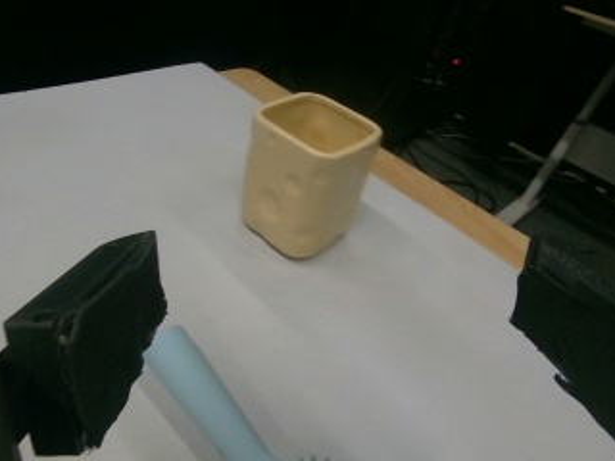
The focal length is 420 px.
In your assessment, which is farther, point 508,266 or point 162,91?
point 162,91

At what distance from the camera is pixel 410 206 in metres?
0.463

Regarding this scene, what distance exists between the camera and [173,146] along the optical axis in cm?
45.5

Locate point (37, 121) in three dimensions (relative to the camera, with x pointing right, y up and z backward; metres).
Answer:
(-0.291, 0.117, -0.438)

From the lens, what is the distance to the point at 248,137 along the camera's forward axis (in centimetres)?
50.3

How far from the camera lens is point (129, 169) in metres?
0.411

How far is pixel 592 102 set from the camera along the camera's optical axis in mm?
1427

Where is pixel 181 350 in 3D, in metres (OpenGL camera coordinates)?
(-0.078, -0.075, -0.257)

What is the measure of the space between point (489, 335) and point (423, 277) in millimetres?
71

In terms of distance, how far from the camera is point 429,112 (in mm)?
1994

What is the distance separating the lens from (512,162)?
2.001 meters

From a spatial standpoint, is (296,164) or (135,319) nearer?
(135,319)

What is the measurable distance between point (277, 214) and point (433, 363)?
16.5cm

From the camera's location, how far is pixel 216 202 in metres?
0.400

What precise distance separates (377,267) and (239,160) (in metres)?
0.196

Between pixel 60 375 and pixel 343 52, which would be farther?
pixel 343 52

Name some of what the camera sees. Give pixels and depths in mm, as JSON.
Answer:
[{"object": "round blue handle", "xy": [200, 394], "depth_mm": 238}]

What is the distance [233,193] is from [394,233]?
16.7 centimetres
